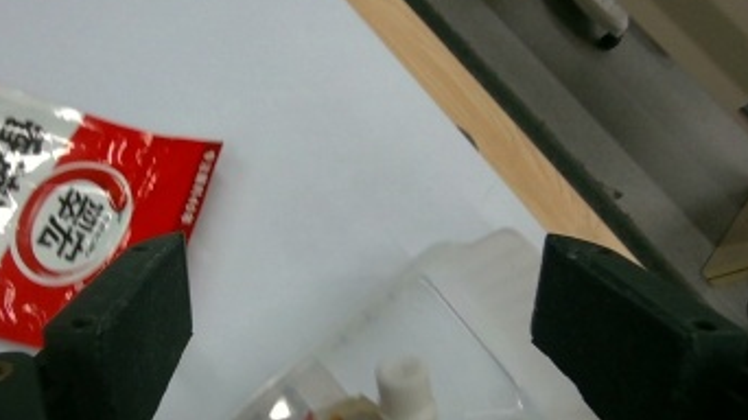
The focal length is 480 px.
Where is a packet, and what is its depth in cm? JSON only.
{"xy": [14, 189], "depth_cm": 28.9}
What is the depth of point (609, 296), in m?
0.076
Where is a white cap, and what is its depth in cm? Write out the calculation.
Position in the image: (403, 381)
Opposite edges: (384, 412), (433, 402)
Apparent size = √((433 - 384)² + (412 - 402)²) = 50 px
Actual size ≈ 1.6 cm
Distance = focal length · actual size / apparent size = 480 · 1.6 / 50 = 15.4 cm
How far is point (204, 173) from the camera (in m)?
0.310
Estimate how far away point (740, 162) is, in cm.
159.8
